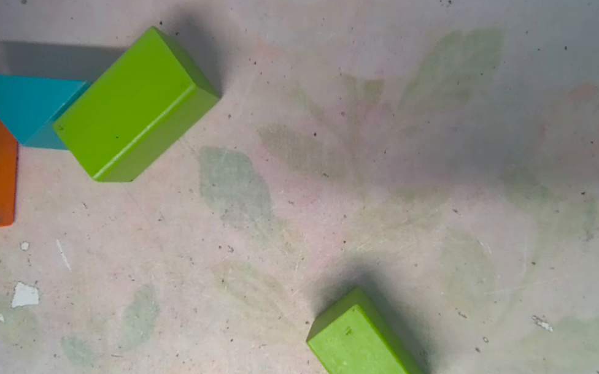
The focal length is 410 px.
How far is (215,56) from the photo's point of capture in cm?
21.0

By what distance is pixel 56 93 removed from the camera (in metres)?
0.190

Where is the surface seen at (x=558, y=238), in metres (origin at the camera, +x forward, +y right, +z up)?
(0.190, 0.125, -0.024)

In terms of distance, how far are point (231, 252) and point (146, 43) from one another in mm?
96

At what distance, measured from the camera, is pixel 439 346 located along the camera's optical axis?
20.0 cm

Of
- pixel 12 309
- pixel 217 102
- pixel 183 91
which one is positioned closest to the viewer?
pixel 183 91

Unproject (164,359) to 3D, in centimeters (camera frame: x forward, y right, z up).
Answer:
(22.0, -7.1, -8.7)

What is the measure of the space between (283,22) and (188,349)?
0.530ft

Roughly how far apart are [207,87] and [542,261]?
17.6 centimetres

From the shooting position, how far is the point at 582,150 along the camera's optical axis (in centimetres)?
18.7

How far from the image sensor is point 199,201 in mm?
214

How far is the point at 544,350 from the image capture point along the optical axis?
7.57 inches

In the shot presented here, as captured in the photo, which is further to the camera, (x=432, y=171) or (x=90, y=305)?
(x=90, y=305)

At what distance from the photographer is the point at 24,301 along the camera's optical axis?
230 millimetres

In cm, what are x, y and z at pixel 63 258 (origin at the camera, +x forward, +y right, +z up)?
(22.5, -12.3, -3.6)

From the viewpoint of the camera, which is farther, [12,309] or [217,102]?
[12,309]

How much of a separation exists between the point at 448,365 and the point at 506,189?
8.7cm

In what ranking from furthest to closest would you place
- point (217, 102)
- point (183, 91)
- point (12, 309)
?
point (12, 309)
point (217, 102)
point (183, 91)

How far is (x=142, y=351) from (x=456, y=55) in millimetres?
212

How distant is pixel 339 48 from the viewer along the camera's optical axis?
202 millimetres

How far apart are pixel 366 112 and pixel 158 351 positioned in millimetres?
158

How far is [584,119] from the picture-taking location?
18.7 cm
